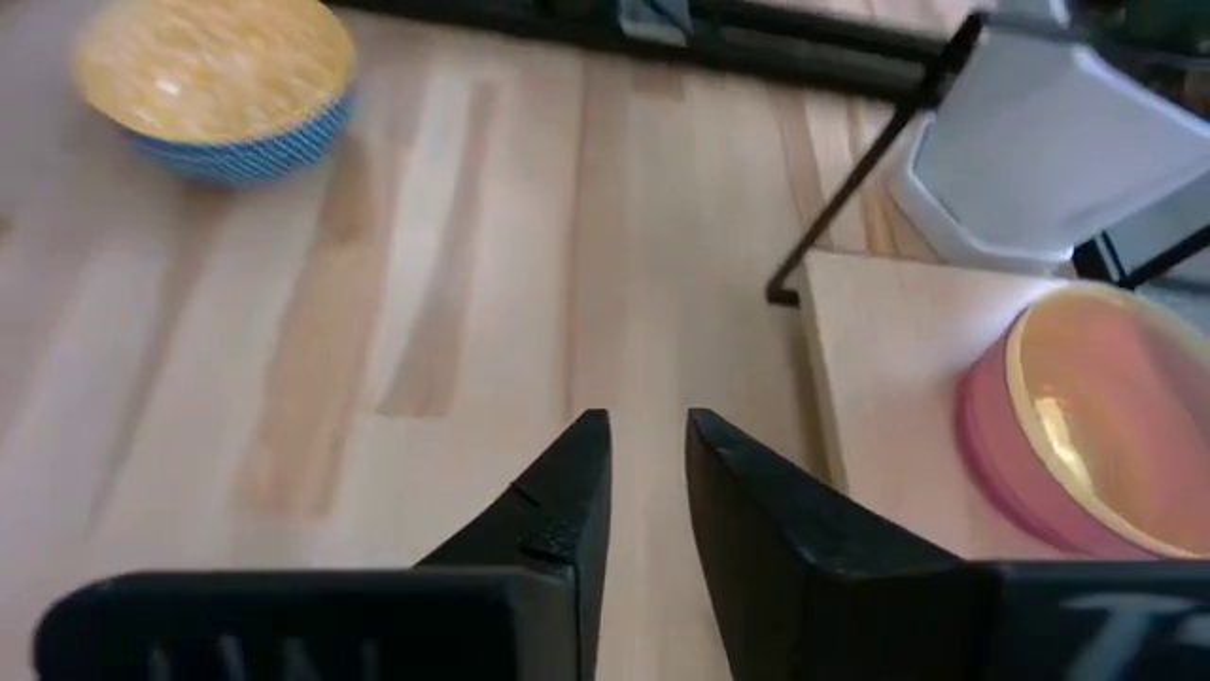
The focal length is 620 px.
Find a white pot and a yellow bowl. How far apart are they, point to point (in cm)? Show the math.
White pot: pixel (1052, 150), depth: about 32.7 cm
Yellow bowl: pixel (208, 72), depth: about 33.2 cm
Gap across the image: about 45.9 cm
Depth gap = 33.2 - 32.7 = 0.5 cm
Straight-line distance = sqrt(gap across the image^2 + depth gap^2) = sqrt(45.9^2 + 0.5^2) = 45.9 cm
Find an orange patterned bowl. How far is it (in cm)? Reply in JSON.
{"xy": [1086, 388], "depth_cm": 30.2}
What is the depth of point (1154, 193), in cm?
32.2
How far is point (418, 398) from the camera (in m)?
0.288
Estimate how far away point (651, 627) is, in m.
0.256
